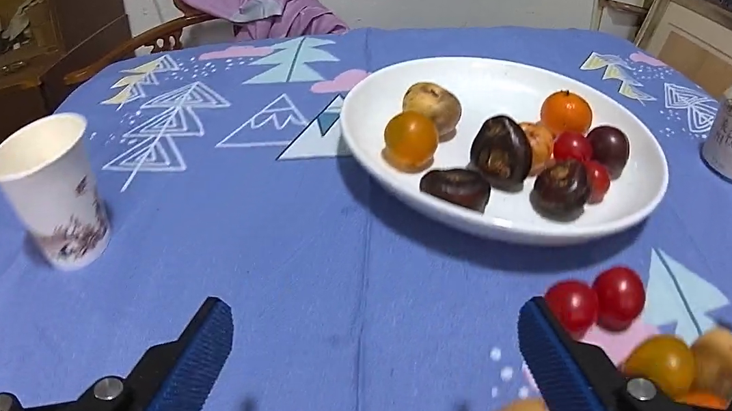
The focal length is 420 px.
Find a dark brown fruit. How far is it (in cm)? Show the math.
Location: (500, 149)
Edges: (475, 137), (530, 169)
Size in pixels = √((530 - 475)² + (169 - 137)²) = 64 px
Physical size ≈ 4.3 cm
Depth = focal length × physical size / size in pixels = 420 × 4.3 / 64 = 28.2 cm
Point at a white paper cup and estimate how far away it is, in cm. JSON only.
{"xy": [40, 167], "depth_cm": 17.7}
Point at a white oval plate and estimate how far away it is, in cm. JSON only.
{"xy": [492, 87], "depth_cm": 39.6}
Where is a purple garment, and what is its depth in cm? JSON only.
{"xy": [264, 4], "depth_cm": 96.4}
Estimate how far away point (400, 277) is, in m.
0.23
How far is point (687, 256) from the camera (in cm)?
23.8
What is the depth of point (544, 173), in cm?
26.0
